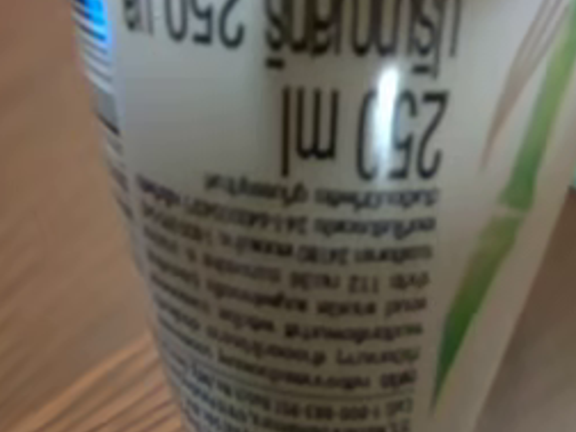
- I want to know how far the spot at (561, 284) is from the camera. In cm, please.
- about 30.3 centimetres
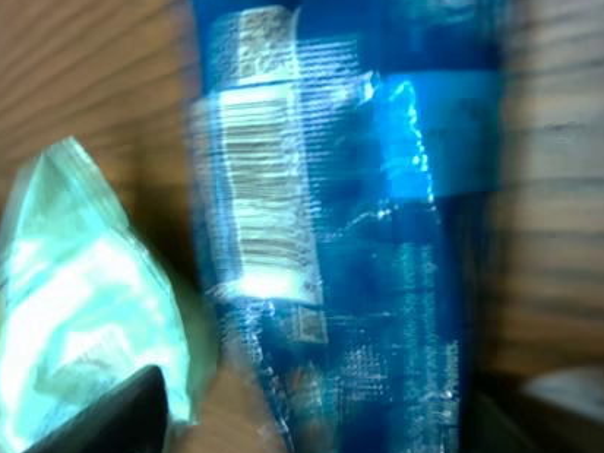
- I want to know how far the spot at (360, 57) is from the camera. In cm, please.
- about 6.7 centimetres
